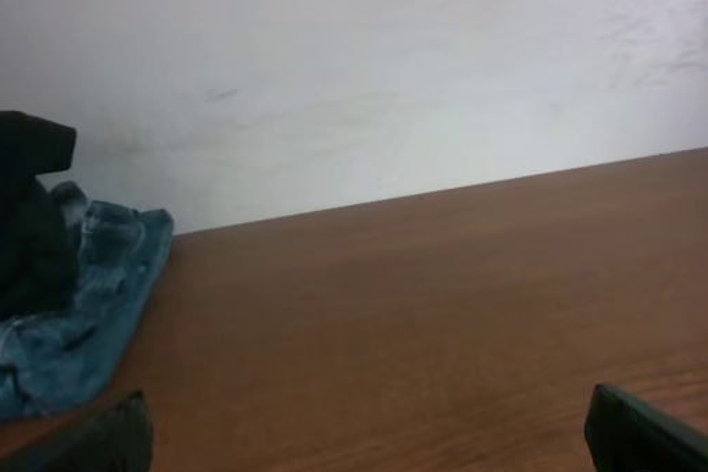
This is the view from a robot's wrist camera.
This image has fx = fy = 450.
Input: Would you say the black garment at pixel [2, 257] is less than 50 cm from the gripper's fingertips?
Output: yes
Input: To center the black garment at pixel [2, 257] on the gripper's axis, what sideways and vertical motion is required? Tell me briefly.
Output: It's 28.5 cm to the left and 8.3 cm down.
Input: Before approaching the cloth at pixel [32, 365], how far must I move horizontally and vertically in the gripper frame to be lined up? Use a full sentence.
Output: It's 23.9 cm to the left and 13.9 cm down in the gripper's frame.
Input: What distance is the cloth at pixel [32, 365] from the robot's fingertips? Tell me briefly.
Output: Around 32.7 cm, I'd say.
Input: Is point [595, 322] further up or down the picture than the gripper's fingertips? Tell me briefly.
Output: Point [595, 322] is further up in the picture.
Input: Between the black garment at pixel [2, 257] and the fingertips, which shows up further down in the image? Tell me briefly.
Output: In the image, the fingertips appear further down.
